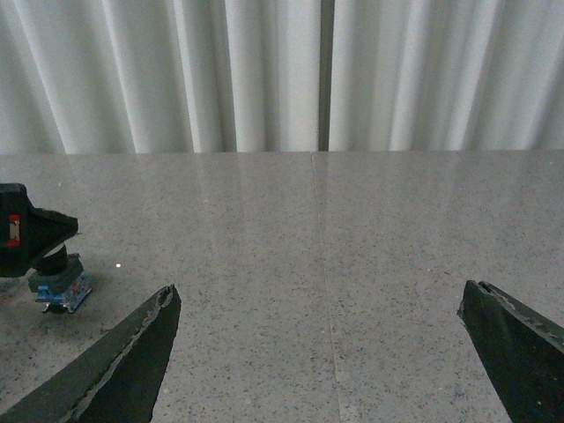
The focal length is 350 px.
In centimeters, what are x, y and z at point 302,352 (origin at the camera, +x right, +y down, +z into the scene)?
(1.6, 10.8, 27.6)

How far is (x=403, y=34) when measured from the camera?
0.588 meters

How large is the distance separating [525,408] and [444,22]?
0.664 metres

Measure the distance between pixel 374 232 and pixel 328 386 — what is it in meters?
0.216

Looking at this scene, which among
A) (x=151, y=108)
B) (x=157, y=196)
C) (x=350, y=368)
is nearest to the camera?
(x=350, y=368)

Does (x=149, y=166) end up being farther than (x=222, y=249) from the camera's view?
Yes

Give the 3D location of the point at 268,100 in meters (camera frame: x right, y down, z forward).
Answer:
(-0.026, -0.216, 0.661)

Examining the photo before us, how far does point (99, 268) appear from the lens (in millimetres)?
368

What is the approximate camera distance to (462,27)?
23.22 inches

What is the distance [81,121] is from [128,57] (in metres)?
0.164

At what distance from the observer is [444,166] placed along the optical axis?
0.595m

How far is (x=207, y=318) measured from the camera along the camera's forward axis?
0.307 metres

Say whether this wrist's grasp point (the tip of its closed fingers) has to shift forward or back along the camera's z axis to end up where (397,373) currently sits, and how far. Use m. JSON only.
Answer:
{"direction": "forward", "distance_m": 0.158}

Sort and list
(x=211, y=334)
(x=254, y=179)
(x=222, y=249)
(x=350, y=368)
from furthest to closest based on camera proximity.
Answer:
(x=254, y=179)
(x=222, y=249)
(x=211, y=334)
(x=350, y=368)

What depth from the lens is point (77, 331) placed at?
295mm

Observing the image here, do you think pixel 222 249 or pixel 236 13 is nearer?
pixel 222 249

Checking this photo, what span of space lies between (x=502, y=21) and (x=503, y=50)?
0.047 m

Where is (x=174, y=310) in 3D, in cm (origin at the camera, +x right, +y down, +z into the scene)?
(-3.0, 2.6, 9.7)

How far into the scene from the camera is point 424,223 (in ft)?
1.447

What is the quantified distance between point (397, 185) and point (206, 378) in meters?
0.396

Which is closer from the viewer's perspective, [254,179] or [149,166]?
[254,179]

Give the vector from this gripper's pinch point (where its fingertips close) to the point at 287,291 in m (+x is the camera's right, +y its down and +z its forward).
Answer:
(-0.003, 0.050, 0.236)

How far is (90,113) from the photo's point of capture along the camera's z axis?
0.665 meters

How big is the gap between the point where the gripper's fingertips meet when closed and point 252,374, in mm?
188

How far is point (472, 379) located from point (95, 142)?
725 millimetres

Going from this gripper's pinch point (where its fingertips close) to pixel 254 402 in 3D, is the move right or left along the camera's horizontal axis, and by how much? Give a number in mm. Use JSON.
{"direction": "left", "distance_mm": 27}

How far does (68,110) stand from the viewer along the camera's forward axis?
64.3cm
